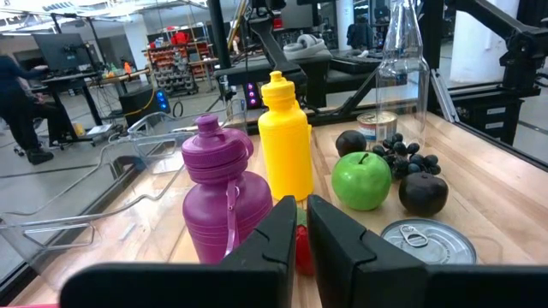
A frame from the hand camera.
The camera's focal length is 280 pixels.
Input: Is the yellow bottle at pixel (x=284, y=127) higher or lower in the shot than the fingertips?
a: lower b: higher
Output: b
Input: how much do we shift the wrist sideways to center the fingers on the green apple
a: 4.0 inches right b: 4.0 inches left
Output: a
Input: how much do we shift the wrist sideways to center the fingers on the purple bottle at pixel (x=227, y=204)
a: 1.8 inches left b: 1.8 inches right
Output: a
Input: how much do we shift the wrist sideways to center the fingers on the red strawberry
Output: 0.7 inches right
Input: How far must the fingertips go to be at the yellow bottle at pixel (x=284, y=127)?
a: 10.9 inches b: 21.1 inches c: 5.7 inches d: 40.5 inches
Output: a
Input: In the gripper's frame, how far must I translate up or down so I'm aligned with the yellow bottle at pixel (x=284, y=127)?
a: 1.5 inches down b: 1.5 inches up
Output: a
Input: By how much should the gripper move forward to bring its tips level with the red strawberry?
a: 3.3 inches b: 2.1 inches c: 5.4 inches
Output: c
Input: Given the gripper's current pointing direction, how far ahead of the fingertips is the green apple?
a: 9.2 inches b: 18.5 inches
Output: a
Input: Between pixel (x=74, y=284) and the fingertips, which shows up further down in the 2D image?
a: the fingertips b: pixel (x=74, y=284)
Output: b
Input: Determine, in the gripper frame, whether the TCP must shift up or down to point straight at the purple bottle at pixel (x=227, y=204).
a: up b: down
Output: b
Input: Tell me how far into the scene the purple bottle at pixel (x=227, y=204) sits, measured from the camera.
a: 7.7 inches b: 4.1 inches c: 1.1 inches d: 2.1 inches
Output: a
